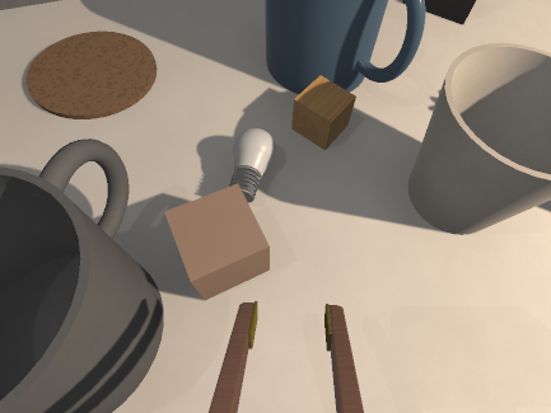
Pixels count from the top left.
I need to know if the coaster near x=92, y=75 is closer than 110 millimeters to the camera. no
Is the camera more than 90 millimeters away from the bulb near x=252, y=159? yes
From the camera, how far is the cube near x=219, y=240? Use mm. 171
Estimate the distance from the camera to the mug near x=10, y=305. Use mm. 192
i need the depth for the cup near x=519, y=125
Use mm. 196
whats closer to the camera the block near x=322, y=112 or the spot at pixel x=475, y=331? spot at pixel x=475, y=331
